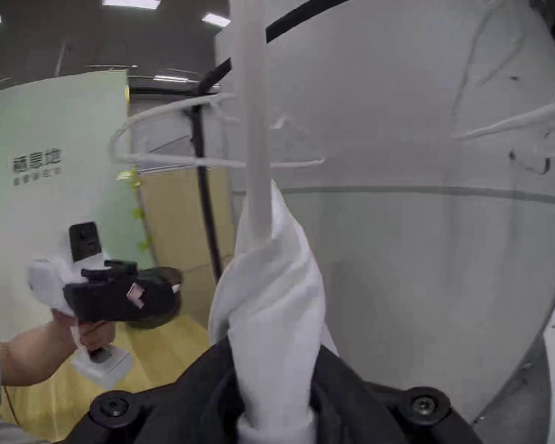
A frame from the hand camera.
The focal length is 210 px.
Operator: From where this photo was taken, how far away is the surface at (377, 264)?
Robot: 20.4 in
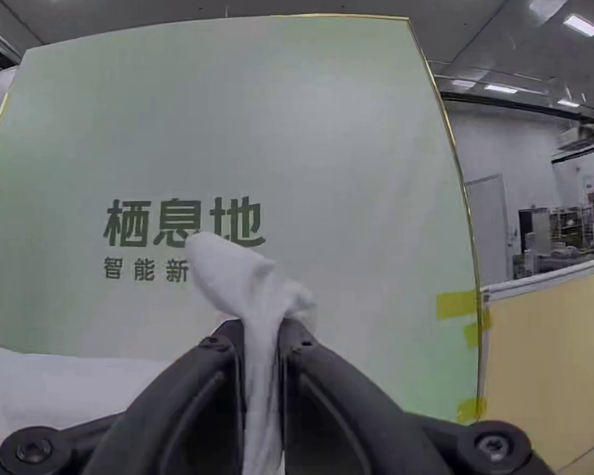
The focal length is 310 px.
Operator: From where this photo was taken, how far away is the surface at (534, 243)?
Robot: 199.0 in
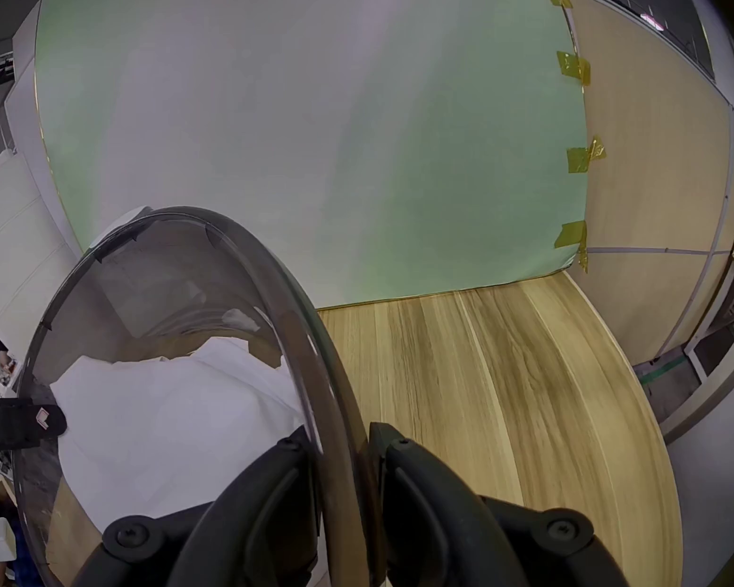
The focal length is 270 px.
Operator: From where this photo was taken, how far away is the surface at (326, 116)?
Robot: 13.9 in
